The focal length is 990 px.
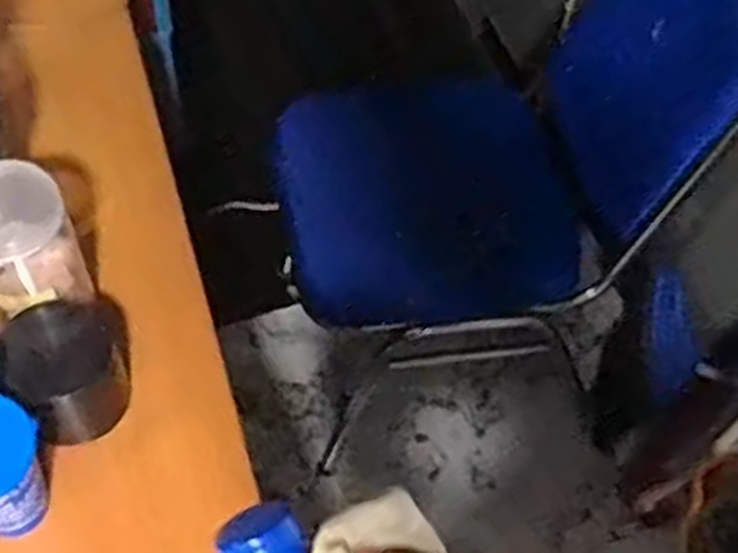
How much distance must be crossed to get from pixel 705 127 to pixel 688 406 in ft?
1.836

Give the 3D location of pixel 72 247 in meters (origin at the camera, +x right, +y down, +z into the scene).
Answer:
(-0.254, -0.023, 0.838)

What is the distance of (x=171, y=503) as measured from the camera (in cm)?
83.2

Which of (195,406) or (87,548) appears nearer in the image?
(87,548)

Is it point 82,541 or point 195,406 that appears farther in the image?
point 195,406

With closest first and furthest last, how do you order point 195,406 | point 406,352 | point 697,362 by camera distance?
1. point 195,406
2. point 406,352
3. point 697,362

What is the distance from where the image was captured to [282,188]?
1.507m

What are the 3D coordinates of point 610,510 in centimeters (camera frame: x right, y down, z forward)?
(42.0, 41.3, 171.7)

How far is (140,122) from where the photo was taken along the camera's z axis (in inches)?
43.06

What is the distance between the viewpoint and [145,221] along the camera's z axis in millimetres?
1017

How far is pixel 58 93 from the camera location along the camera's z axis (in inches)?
43.68

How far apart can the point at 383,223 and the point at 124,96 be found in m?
0.489

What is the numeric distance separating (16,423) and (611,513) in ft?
4.058

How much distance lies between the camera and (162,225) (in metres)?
1.016

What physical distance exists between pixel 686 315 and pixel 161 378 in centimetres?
109.2

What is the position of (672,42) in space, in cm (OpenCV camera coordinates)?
(40.2, -30.7, 136.8)

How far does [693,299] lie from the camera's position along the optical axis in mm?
1711

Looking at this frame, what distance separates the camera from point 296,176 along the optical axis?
4.938 ft

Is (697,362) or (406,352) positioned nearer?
(406,352)

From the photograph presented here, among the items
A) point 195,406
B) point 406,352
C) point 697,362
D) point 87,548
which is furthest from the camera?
point 697,362

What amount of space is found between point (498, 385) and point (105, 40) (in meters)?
0.959

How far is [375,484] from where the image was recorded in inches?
67.57

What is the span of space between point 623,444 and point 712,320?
0.259m
